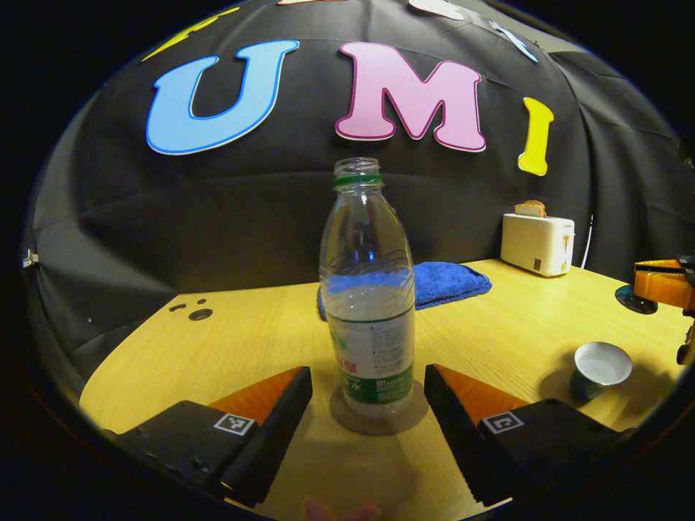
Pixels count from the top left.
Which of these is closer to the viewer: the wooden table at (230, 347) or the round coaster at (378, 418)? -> the round coaster
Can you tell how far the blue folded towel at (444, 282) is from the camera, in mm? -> 396 millimeters
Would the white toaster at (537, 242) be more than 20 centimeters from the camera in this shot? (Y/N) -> Y
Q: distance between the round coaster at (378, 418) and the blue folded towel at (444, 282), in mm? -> 308 millimeters
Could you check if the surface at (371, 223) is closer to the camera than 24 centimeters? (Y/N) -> Y
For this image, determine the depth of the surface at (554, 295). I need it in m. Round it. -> 0.32 meters
